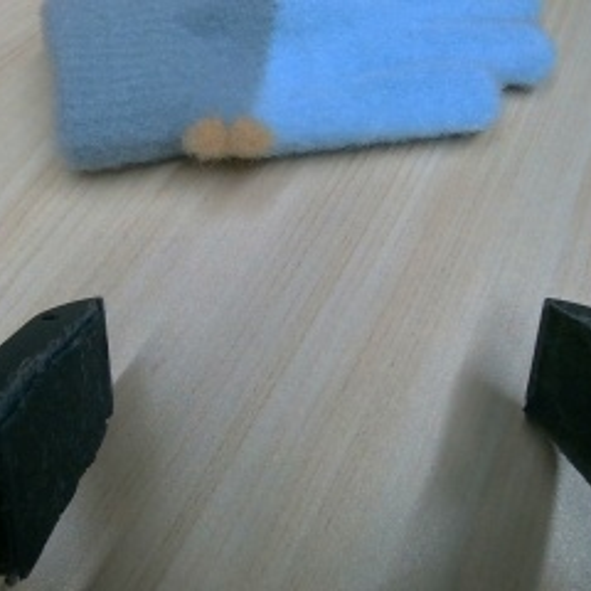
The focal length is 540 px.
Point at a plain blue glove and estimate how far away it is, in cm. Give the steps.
Pixel: (294, 67)
Opposite edges: (52, 86), (538, 86)
Size in the image = 538 - 52 = 486 px
Real size: about 12.5 cm
Distance from the camera = focal length * real size / size in the image = 540 * 12.5 / 486 = 13.9 cm
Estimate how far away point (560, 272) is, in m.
0.117
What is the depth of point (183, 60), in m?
0.127
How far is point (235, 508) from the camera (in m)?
0.095
